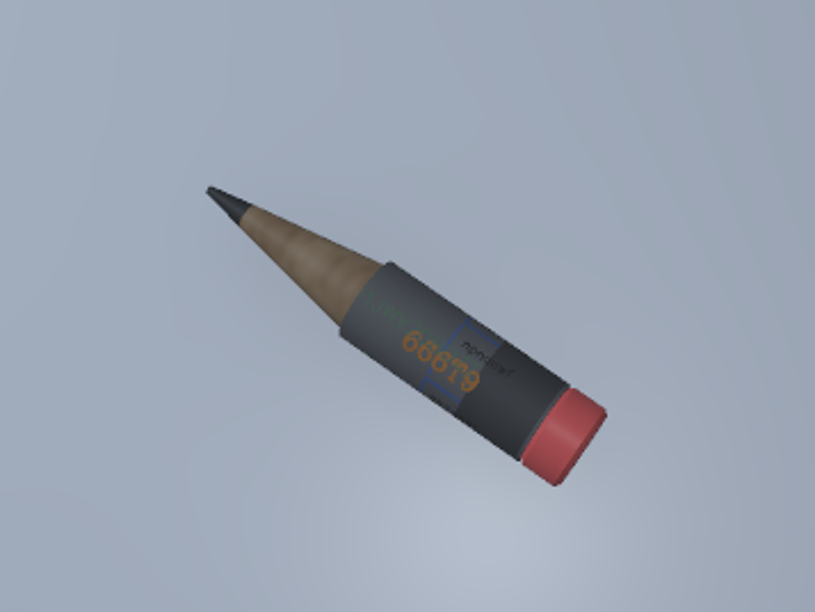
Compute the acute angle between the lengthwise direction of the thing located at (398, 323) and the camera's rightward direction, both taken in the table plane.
36°

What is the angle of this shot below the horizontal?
78°

